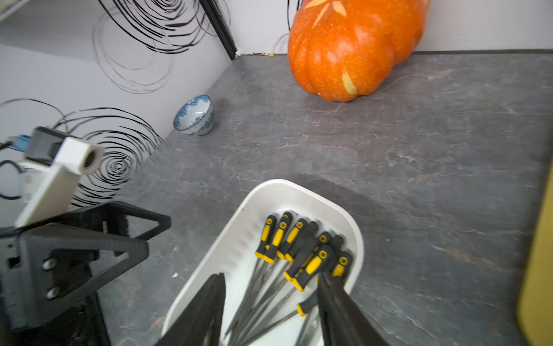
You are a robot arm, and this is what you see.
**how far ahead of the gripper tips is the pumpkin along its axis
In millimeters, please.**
The pumpkin is 272 mm ahead.

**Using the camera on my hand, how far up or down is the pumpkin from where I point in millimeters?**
Estimate: 126 mm up.

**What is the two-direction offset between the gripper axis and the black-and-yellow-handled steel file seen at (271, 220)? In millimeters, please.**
You'd move 1 mm left and 111 mm down.

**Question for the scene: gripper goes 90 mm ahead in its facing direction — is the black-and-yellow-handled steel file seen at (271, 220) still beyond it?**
yes

